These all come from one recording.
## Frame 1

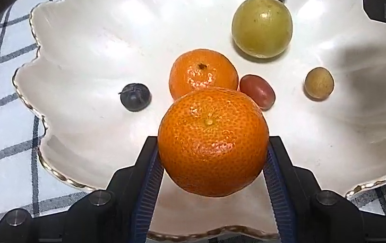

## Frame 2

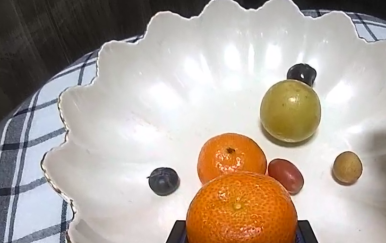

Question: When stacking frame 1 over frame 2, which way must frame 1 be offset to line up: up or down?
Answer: down

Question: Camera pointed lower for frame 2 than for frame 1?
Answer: no

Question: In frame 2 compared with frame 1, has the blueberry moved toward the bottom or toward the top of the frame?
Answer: toward the bottom

